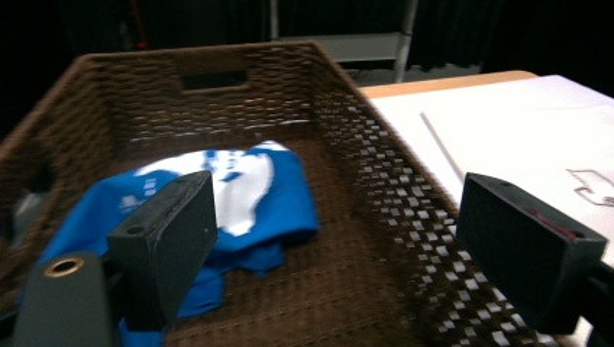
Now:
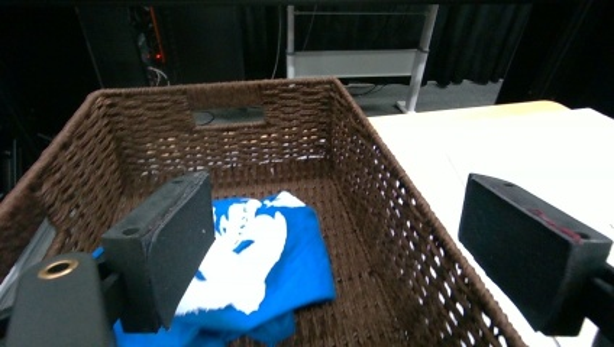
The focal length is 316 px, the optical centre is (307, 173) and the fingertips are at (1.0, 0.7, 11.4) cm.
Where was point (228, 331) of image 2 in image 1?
[219, 255]
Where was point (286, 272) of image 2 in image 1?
[273, 205]
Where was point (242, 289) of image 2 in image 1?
[232, 215]
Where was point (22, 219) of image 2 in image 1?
[23, 159]
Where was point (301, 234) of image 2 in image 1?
[286, 175]
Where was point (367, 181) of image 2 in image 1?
[350, 135]
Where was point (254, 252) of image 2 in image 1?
[242, 182]
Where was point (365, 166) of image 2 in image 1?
[348, 122]
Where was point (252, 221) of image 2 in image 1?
[240, 161]
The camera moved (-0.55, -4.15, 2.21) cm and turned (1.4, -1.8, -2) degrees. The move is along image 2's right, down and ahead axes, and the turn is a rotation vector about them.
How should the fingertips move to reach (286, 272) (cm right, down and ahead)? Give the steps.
Same point in image 1: (273, 205)
Lens distortion: small
Corrected for the turn = (273, 205) rotated by (-1.4, 1.8, 2) degrees = (282, 212)
Parallax in y = 212 - 272 = -60 px
Pixels from centre = 212 - 173 = 39 px
Depth = (focal length · move down - pixels from centre · move ahead) / parallax = (316 · (-4.15) - 39 · 2.21) / (-60) = (-1311.4 - 86.19) / (-60) = -1397.59 / (-60) = 23.3 cm
Right of the camera = (x - centre x) · depth / focal length = (286 - 307) · 23.3 / 316 = -1.5 cm
Down from the camera = (y - centre y) · depth / focal length = (272 - 173) · 23.3 / 316 = 7.3 cm
Offset = (right, down, depth) - fingertips = (-1.5, 7.3, 23.3) - (1.0, 0.7, 11.4) = (-2.5, 6.6, 11.9) cm
Between the fingers? no
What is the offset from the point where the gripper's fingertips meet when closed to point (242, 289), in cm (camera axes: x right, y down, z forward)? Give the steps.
Same point in image 1: (232, 215)
Lens distortion: small
Corrected for the turn = (232, 215) rotated by (-1.4, 1.8, 2) degrees = (241, 220)
Parallax in y = 220 - 289 = -69 px
Pixels from centre = 220 - 173 = 47 px
Depth = (focal length · move down - pixels from centre · move ahead) / parallax = (316 · (-4.15) - 47 · 2.21) / (-69) = (-1311.4 - 103.87) / (-69) = -1415.27 / (-69) = 20.5 cm
Right of the camera = (x - centre x) · depth / focal length = (242 - 307) · 20.5 / 316 = -4.2 cm
Down from the camera = (y - centre y) · depth / focal length = (289 - 173) · 20.5 / 316 = 7.5 cm
Offset = (right, down, depth) - fingertips = (-4.2, 7.5, 20.5) - (1.0, 0.7, 11.4) = (-5.2, 6.8, 9.1) cm
Between the fingers? no
